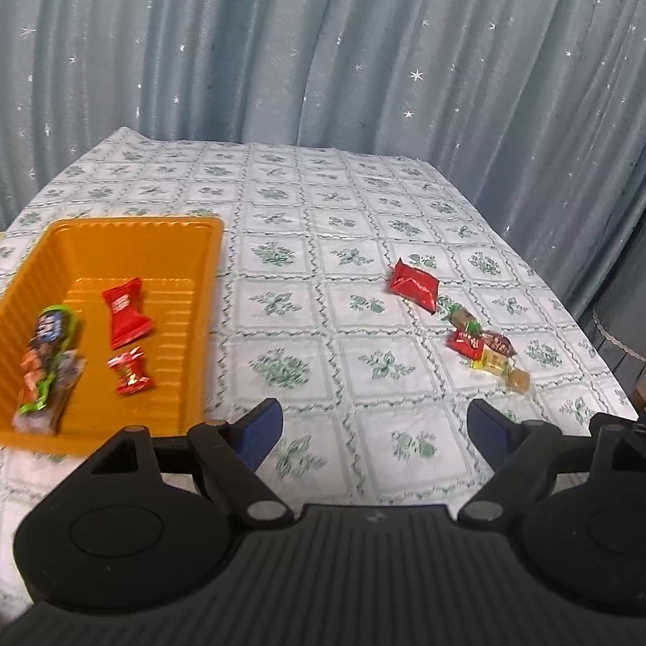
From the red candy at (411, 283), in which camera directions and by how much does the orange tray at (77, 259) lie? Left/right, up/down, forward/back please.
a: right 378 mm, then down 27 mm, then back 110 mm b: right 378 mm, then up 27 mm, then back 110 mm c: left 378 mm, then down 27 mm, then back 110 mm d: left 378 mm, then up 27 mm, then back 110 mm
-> d
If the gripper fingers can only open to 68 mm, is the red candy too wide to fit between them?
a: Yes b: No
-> b
